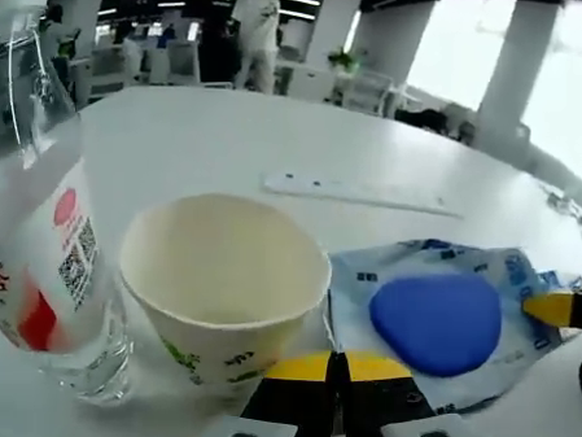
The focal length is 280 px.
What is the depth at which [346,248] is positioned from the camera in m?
0.237

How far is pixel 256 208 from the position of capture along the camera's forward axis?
0.113 metres

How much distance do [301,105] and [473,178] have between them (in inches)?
19.41

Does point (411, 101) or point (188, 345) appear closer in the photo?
point (188, 345)

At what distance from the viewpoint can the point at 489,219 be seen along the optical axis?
0.365m

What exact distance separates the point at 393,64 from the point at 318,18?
171.2 cm

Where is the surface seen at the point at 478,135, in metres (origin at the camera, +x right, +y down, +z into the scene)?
(0.848, -0.403, 1.011)

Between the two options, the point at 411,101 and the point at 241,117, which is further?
the point at 411,101

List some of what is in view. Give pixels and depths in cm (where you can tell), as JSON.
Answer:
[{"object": "water bottle", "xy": [22, 221]}, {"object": "paper cup", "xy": [230, 289], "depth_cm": 12.5}]

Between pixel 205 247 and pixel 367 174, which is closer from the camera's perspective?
pixel 205 247

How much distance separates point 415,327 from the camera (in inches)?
5.88

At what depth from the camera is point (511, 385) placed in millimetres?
117

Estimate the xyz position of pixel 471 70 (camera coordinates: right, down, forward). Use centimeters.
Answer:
(209.2, -186.2, 245.1)

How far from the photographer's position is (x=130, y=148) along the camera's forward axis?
331 millimetres

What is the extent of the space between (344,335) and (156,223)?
11.8 centimetres

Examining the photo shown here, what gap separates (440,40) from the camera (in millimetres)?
2914

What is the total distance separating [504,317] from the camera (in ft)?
0.517

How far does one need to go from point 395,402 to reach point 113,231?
0.756 ft
